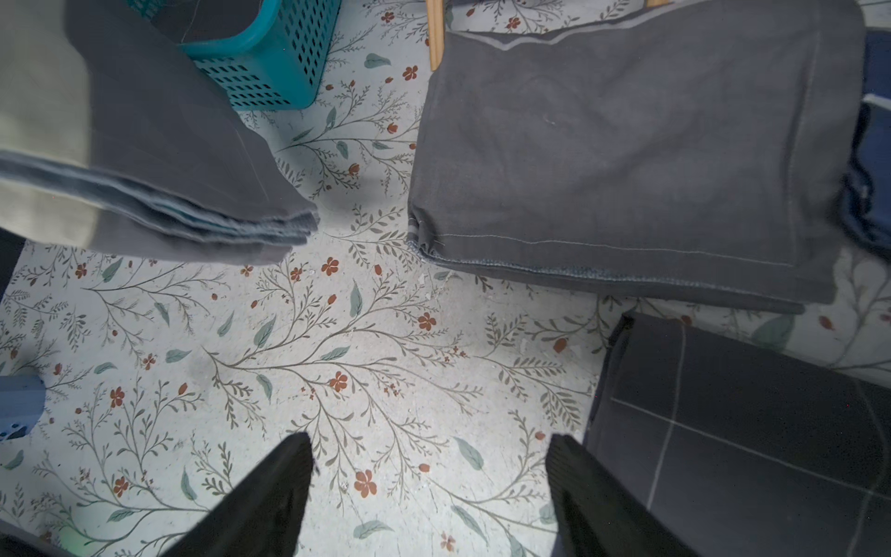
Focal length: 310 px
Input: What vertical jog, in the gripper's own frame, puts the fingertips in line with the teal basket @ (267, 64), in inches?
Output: up by 4.7 in
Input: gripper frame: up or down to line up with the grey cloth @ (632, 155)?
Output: up
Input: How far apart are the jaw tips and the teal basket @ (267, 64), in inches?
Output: roughly 13.0 in
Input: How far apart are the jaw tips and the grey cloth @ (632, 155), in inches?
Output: roughly 9.3 in
